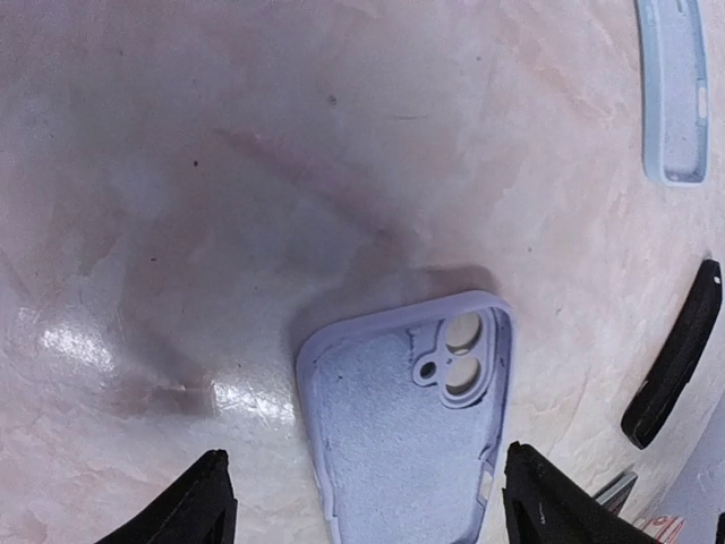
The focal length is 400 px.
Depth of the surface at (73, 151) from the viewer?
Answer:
0.08 m
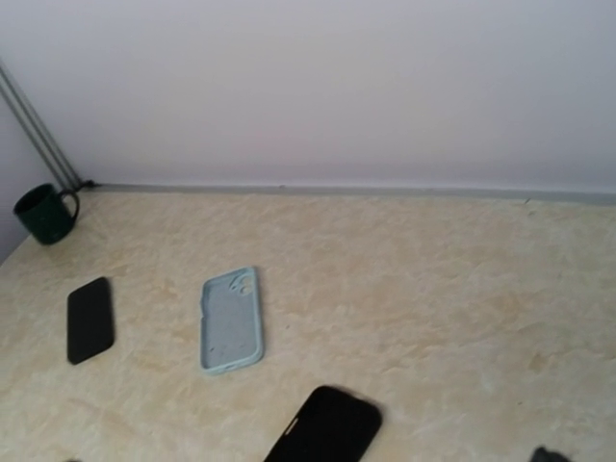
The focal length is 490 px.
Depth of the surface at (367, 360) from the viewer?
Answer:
0.49 m
